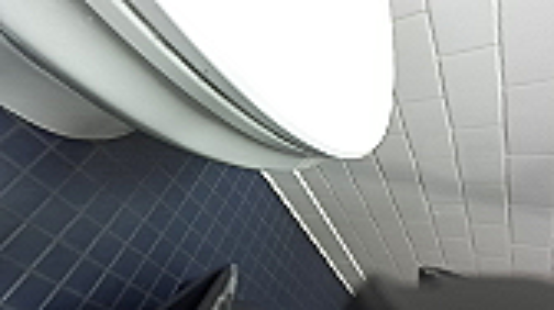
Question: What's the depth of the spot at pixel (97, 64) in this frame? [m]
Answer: about 0.162m

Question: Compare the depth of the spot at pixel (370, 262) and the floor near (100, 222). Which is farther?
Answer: the spot at pixel (370, 262)

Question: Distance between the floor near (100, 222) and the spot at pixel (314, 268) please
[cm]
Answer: about 78.7cm

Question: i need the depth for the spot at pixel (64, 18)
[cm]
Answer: about 14.6cm

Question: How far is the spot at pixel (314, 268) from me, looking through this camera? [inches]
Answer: about 43.1in

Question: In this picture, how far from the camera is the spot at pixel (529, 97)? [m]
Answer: about 0.424m

